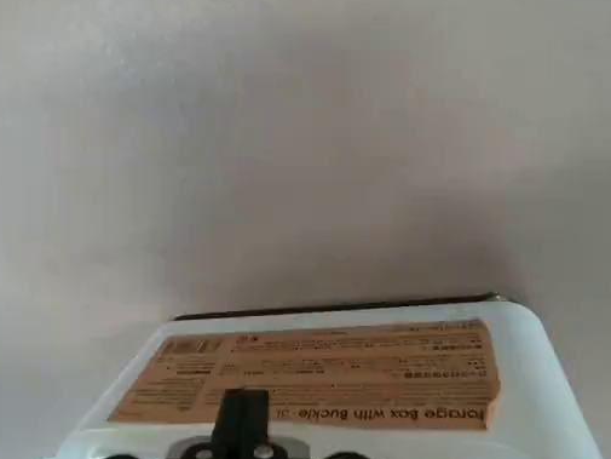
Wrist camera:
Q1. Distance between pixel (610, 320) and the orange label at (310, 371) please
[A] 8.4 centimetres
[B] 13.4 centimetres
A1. B

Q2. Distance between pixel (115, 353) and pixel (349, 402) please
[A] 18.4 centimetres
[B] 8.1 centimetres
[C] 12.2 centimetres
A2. A

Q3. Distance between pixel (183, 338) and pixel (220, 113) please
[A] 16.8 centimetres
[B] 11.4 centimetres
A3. B

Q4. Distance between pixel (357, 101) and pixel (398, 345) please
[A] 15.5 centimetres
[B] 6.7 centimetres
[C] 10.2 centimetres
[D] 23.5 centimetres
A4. C

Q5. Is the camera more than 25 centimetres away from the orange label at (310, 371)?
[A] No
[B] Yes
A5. A

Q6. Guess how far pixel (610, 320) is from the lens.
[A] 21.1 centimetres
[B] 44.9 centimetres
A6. A

